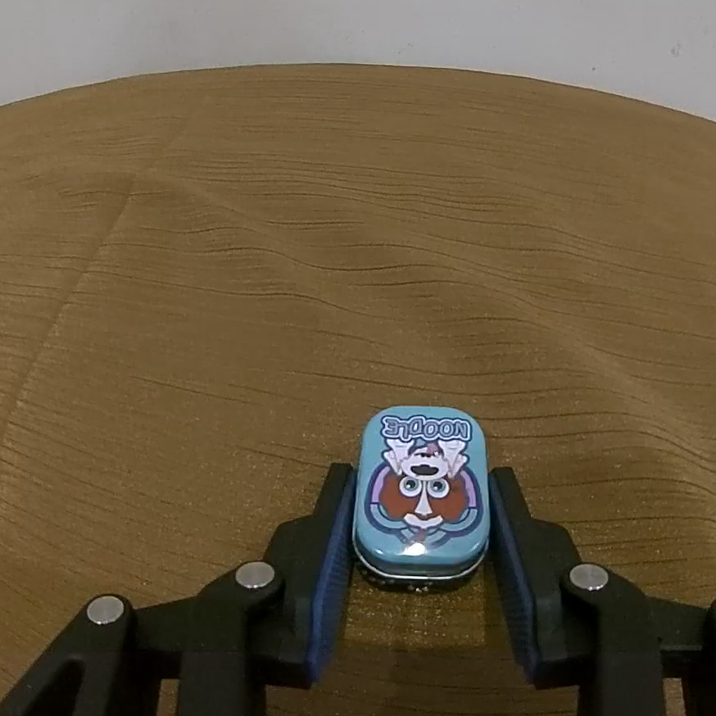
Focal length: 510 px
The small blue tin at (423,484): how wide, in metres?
0.027
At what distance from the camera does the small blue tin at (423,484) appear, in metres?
0.102
